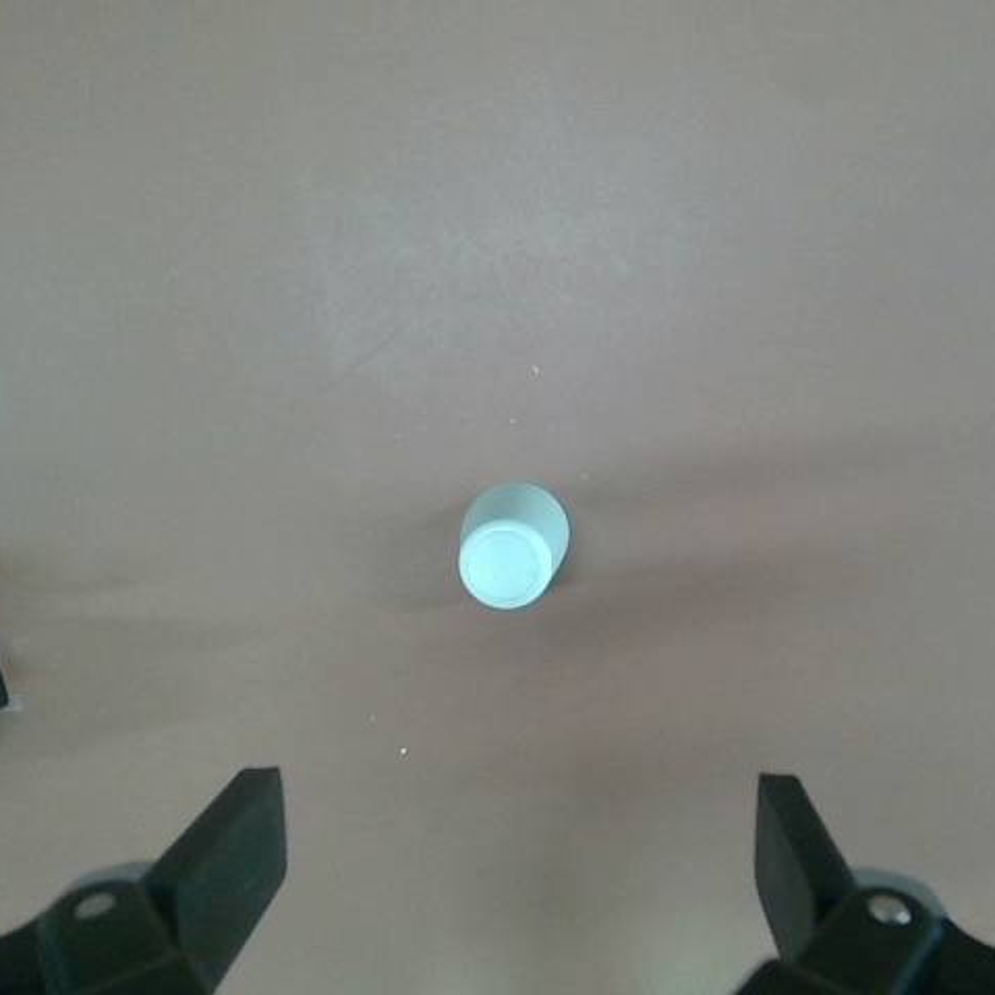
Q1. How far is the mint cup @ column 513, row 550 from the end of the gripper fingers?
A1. It's 323 millimetres.

